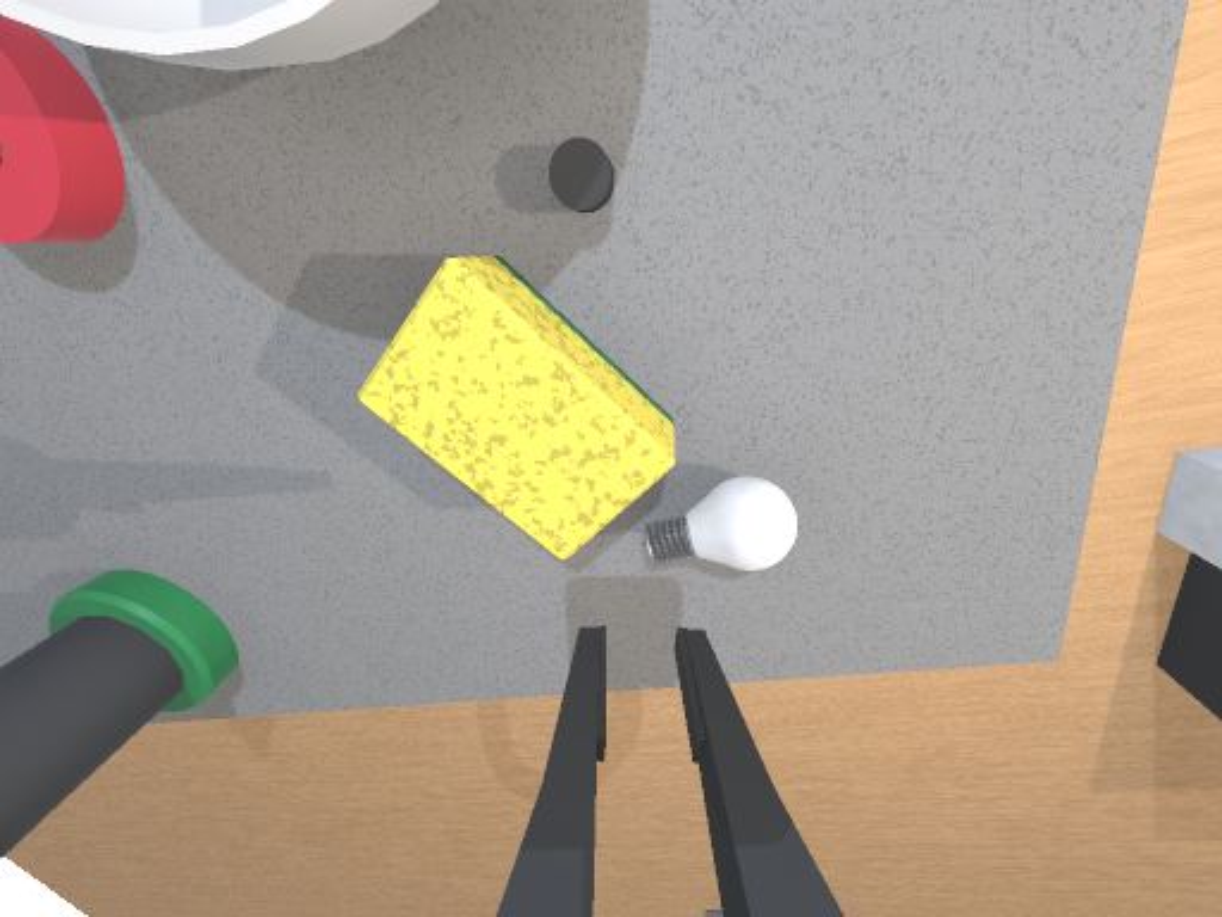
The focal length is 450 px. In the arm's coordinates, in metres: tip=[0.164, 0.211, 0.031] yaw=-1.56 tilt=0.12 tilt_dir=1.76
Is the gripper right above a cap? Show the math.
Cap: at (581, 175)
Spot straight below the gripper: (653, 471)
Gap right in the picture ≈ -0.027 m
Gap up in the picture ≈ 0.100 m
Picture right, in the arm's axes = (cos(yaw), sin(yaw)) = (cos(-1.56), sin(-1.56)) = (0.011, -1.000)
Picture up, in the arm's axes = (-sin(yaw), cos(yaw)) = (1.000, 0.011)
Move = gap right * picture right + gap up * picture up = -0.027 * (0.011, -1.000) + 0.100 * (1.000, 0.011) = (0.100, 0.028) m
Goal = tip + move = (0.164, 0.211) + (0.100, 0.028) = (0.264, 0.239) m
Distance to move = sqrt(0.100^2 + 0.028^2) = 0.104 m
Lined up (within 0.02 m)? 0.104 >= 0.02, so no
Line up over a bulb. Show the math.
Bulb: at (729, 526)
Spot straight below the gripper: (653, 471)
Gap right in the picture ≈ 0.027 m
Gap up in the picture ≈ -0.003 m
Picture right, in the arm's axes = (cos(yaw), sin(yaw)) = (cos(-1.56), sin(-1.56)) = (0.011, -1.000)
Picture up, in the arm's axes = (-sin(yaw), cos(yaw)) = (1.000, 0.011)
Move = gap right * picture right + gap up * picture up = 0.027 * (0.011, -1.000) + (-0.003) * (1.000, 0.011) = (-0.003, -0.027) m
Goal = tip + move = (0.164, 0.211) + (-0.003, -0.027) = (0.161, 0.184) m
Distance to move = sqrt((-0.003)^2 + (-0.027)^2) = 0.027 m
Lined up before the move (within 0.02 m)? 0.027 >= 0.02, so no
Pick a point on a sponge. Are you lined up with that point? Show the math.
Sponge: at (519, 404)
Spot straight below the gripper: (653, 471)
Gap right in the picture ≈ -0.042 m
Gap up in the picture ≈ 0.038 m
Picture right, in the arm's axes = (cos(yaw), sin(yaw)) = (cos(-1.56), sin(-1.56)) = (0.011, -1.000)
Picture up, in the arm's axes = (-sin(yaw), cos(yaw)) = (1.000, 0.011)
Move = gap right * picture right + gap up * picture up = -0.042 * (0.011, -1.000) + 0.038 * (1.000, 0.011) = (0.038, 0.042) m
Goal = tip + move = (0.164, 0.211) + (0.038, 0.042) = (0.202, 0.253) m
Distance to move = sqrt(0.038^2 + 0.042^2) = 0.057 m
Lined up (within 0.02 m)? 0.057 >= 0.02, so no
